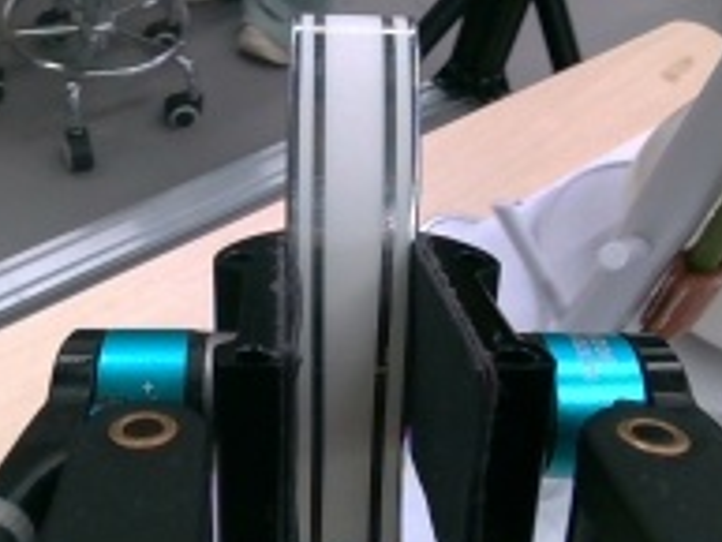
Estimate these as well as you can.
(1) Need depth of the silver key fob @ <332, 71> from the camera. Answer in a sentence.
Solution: No silver key fob in view, so I can't say.
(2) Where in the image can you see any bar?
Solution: <346, 248>
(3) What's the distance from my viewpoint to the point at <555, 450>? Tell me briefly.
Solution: 0.079 m, roughly.
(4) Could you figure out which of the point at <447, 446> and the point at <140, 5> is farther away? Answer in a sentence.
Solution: My answer is the point at <140, 5>.
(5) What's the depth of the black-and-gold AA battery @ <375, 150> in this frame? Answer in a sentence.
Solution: I don't see the black-and-gold AA battery anywhere in the frame.
